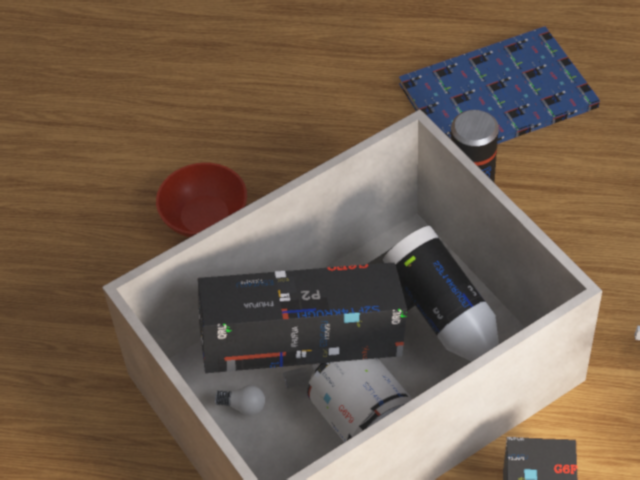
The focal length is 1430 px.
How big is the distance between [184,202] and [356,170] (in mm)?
261

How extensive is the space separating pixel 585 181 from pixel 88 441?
2.164 ft

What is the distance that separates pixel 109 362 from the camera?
159.7cm

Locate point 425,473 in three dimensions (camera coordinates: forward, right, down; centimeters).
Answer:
(146.5, 10.8, 23.9)

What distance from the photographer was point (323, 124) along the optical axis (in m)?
1.792

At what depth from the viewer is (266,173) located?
1749mm

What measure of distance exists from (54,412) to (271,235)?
0.306m

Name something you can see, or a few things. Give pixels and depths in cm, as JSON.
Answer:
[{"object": "bottle", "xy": [444, 294], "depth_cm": 148.8}, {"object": "bulb", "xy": [242, 399], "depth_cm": 152.3}]

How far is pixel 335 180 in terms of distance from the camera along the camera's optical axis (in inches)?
60.99

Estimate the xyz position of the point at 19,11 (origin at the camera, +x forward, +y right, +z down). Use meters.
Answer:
(1.941, -0.407, -0.309)

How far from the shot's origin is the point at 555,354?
1456mm

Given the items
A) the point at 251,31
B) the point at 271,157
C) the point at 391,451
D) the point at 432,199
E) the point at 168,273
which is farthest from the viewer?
the point at 251,31

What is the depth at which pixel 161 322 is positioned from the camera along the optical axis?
153.6 cm

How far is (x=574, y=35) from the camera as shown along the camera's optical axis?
1863mm

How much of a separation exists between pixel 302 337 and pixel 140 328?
16.2 centimetres

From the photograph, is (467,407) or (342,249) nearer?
(467,407)

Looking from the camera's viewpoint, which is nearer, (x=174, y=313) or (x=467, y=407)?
(x=467, y=407)

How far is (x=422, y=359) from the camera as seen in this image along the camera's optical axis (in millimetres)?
1576
